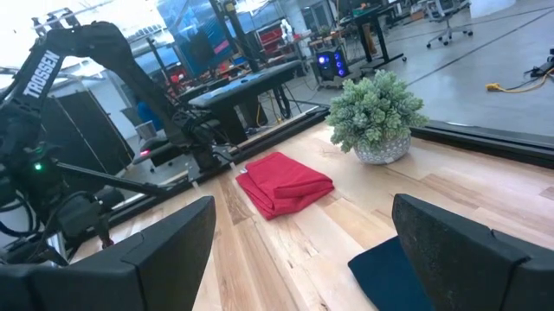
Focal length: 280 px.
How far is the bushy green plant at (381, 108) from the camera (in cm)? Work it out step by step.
True span ≈ 13.2 cm
Opposite edges: (330, 125), (416, 98)
Apparent span = √((416 - 330)² + (125 - 98)²) = 90 px
Depth = focal length × true span / apparent span = 280 × 13.2 / 90 = 41.1 cm
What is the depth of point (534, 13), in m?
3.814
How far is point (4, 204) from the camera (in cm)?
40.8
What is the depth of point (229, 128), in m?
1.192
